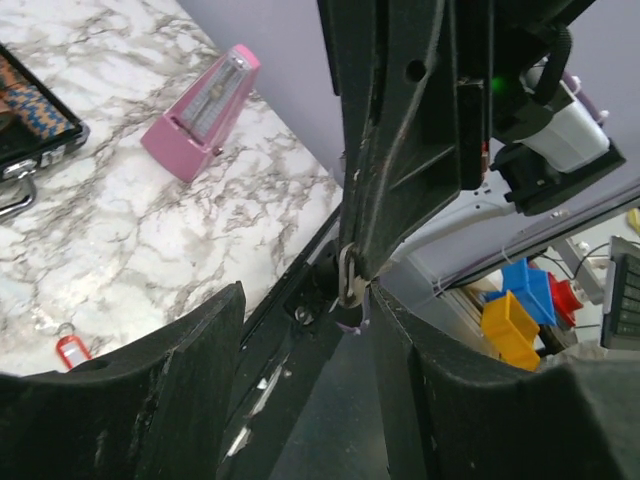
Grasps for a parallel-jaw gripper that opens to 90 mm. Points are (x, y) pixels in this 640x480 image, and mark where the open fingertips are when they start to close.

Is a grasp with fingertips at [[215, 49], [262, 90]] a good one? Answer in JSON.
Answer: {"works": true}

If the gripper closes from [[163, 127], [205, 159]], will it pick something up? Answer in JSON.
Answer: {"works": false, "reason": "slips"}

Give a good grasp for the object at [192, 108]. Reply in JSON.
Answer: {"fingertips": [[208, 48], [254, 96]]}

